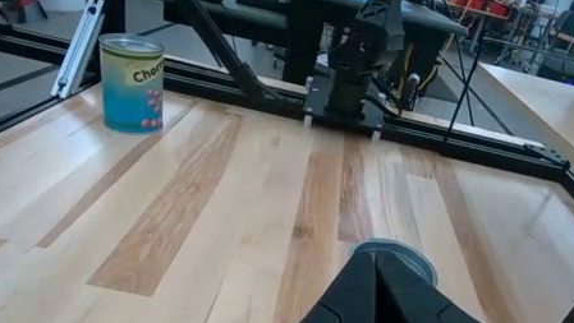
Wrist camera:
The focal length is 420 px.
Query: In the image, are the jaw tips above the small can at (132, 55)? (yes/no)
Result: no
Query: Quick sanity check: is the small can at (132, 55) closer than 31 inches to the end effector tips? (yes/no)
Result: yes
